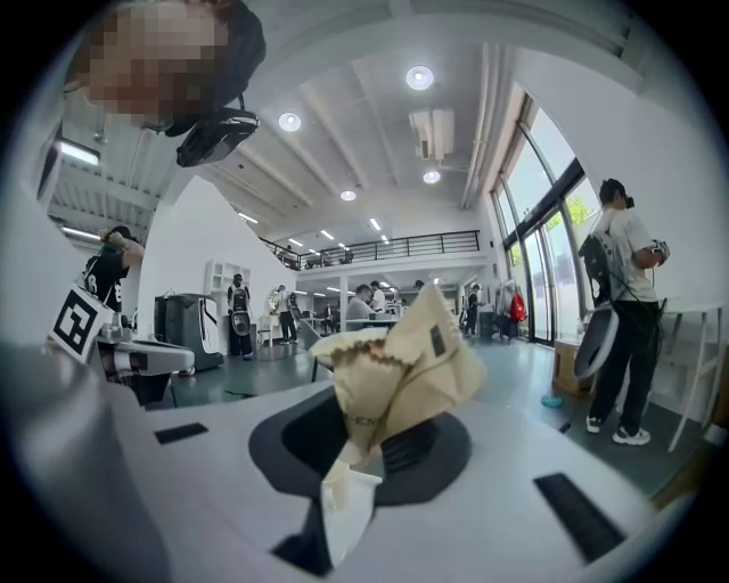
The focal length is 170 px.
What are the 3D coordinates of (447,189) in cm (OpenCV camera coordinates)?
(314.9, -415.2, 583.7)

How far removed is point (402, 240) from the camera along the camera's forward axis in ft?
21.275

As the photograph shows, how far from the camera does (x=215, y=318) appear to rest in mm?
2062

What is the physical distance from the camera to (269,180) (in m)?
5.762

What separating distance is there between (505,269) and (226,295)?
7235 mm

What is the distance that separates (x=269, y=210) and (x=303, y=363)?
8.108 meters

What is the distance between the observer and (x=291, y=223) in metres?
7.973

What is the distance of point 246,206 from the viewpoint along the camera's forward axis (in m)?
6.833

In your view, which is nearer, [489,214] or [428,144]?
[428,144]

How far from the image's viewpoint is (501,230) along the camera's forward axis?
4292mm

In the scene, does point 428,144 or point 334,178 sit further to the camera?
point 334,178

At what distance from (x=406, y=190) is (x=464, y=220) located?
105.22 inches

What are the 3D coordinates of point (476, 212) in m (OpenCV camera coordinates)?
(4.104, -3.079, 5.465)

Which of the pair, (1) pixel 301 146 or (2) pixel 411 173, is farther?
(2) pixel 411 173

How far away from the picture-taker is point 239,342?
292.3 centimetres

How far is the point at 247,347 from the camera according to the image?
3022 millimetres

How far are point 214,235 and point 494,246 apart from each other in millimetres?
7413
